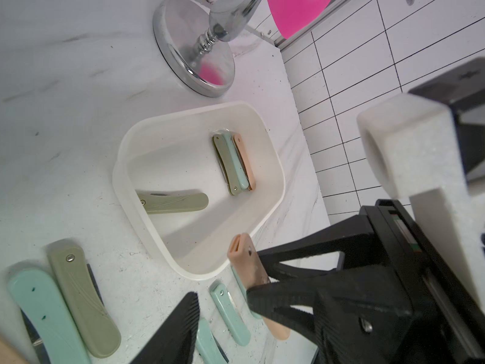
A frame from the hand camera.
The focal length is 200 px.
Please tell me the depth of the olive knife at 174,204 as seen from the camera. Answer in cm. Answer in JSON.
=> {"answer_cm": 26.3}
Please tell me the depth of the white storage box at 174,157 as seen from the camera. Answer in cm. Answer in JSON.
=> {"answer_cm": 28.4}
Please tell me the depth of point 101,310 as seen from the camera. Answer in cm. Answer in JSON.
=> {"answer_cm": 18.6}
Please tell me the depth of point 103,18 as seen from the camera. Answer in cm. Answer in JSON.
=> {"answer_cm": 25.5}
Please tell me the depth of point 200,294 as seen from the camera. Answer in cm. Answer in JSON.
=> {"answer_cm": 27.1}
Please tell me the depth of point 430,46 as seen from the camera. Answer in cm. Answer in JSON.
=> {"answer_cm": 46.5}
